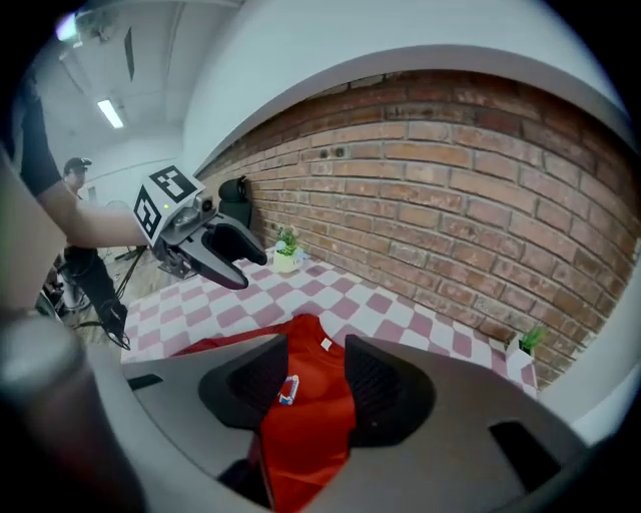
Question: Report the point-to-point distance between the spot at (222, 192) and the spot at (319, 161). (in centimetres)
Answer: ~84.4 cm

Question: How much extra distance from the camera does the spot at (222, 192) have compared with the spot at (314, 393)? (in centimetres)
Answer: ~72.9 cm

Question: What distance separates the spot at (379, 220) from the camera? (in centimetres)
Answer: ~45.0 cm

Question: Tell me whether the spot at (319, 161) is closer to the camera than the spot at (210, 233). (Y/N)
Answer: N

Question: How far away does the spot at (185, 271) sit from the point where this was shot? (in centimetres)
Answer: ~19.2 cm

